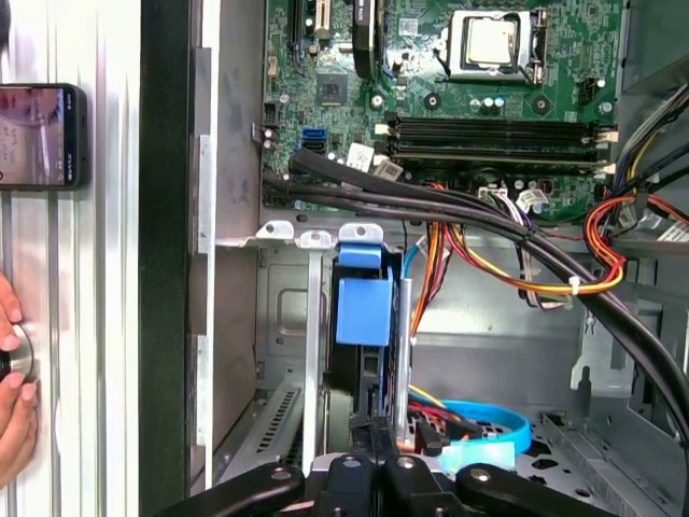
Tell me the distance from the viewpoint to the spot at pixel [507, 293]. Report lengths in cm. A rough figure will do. approx. 32 cm
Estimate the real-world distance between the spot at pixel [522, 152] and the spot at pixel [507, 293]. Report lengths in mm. approx. 104 mm
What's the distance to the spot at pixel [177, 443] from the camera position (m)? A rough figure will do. approx. 0.16 m
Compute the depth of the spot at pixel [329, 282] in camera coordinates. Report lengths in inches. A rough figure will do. approx. 7 in
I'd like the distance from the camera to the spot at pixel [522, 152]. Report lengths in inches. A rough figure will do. approx. 11 in
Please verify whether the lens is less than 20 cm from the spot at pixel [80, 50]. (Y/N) N
